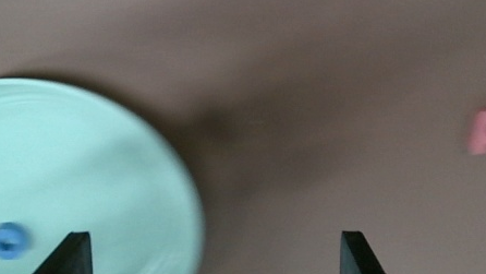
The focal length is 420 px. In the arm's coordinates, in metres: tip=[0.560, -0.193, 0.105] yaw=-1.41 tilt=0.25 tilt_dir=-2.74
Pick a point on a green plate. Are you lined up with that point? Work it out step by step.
Green plate: pixel (46, 157)
Spot straight below the gripper: (216, 123)
Error right in the picture ≈ -0.105 m
Error up in the picture ≈ -0.013 m
Picture right, in the arm's axes = (cos(yaw), sin(yaw)) = (cos(-1.41), sin(-1.41)) = (0.160, -0.987)
Picture up, in the arm's axes = (-sin(yaw), cos(yaw)) = (0.987, 0.160)
Move = error right * picture right + error up * picture up = -0.105 * (0.160, -0.987) + (-0.013) * (0.987, 0.160) = (-0.030, 0.102) m
New position = tip + move = (0.560, -0.193) + (-0.030, 0.102) = (0.530, -0.091) m
Length of the move = sqrt((-0.030)^2 + 0.102^2) = 0.106 m
Lined up (within 0.02 m)? 0.106 >= 0.02, so no
